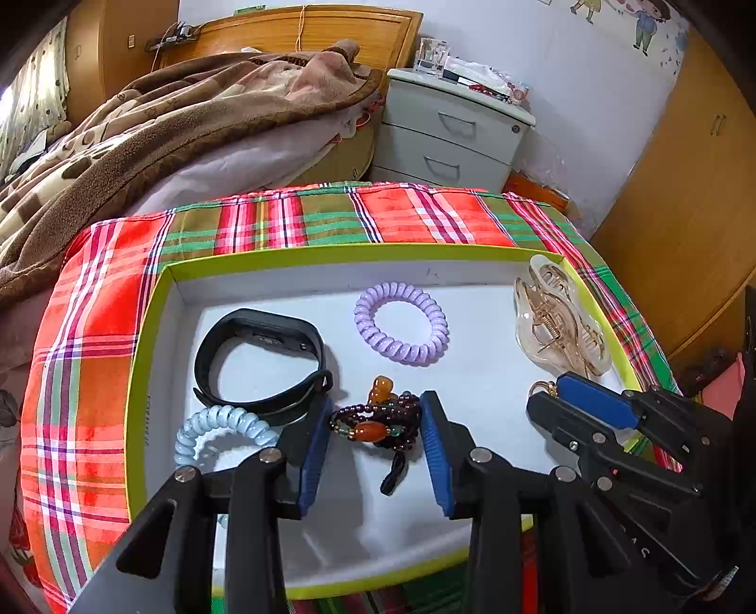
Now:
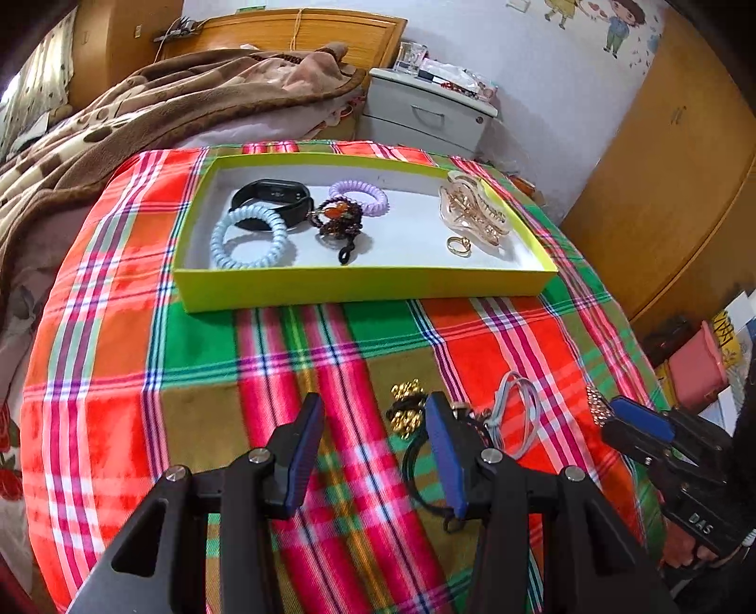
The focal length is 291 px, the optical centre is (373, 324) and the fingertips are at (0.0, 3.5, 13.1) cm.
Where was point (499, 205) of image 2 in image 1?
[592, 314]
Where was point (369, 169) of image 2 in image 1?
[415, 262]
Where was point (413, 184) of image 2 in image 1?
[476, 273]
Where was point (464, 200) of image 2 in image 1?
[557, 323]
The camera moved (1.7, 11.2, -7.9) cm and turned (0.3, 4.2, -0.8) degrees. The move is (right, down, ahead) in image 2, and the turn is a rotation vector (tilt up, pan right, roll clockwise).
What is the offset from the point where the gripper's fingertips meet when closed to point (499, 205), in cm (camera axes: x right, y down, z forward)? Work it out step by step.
In image 1: (592, 314)
Lens distortion: too large to triangulate
Depth by eye: about 26.4 cm
Right of the camera: about 13.1 cm
Down from the camera: about -12.4 cm
Offset = (right, down, depth) - fingertips = (13.1, -12.4, 26.4) - (0.0, 3.5, 13.1) = (13.1, -15.9, 13.3) cm
If I closed now, would that point be between the fingertips? no
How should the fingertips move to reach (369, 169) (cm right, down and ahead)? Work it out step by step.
In image 1: (415, 262)
Lens distortion: too large to triangulate
Depth by eye: about 25.0 cm
Right of the camera: about -0.4 cm
Down from the camera: about -14.8 cm
Offset = (right, down, depth) - fingertips = (-0.4, -14.8, 25.0) - (0.0, 3.5, 13.1) = (-0.4, -18.3, 11.9) cm
If I closed now, would that point be between the fingertips? no
